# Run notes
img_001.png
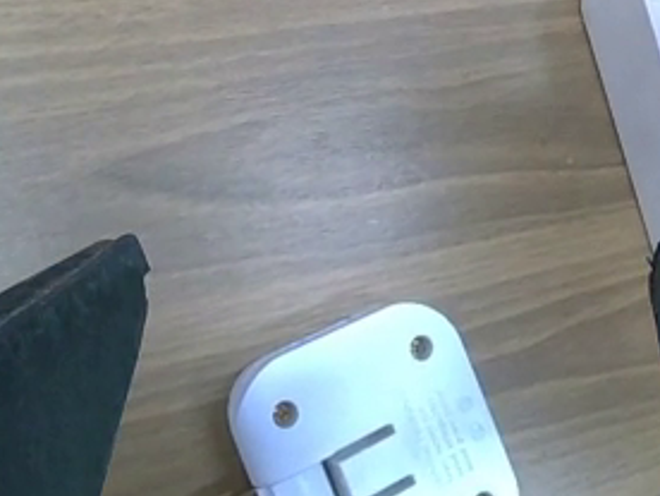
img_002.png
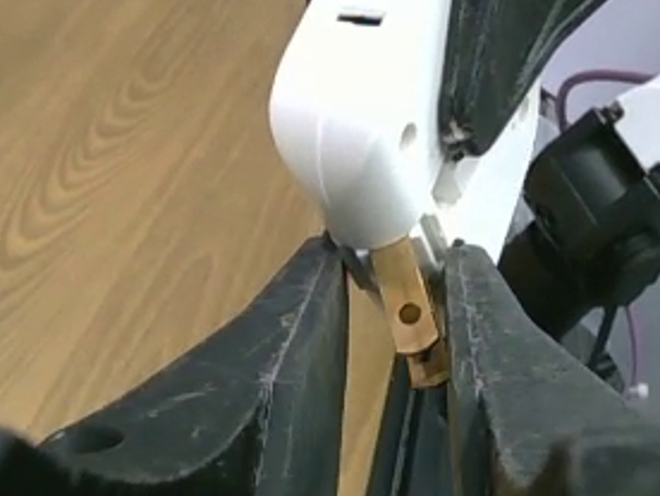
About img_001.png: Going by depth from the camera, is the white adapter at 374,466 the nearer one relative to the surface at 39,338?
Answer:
no
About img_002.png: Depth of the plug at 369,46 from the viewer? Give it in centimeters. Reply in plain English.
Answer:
It's roughly 12.1 cm from the lens.
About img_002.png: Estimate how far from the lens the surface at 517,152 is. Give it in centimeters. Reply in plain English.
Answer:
17.0 cm, roughly.
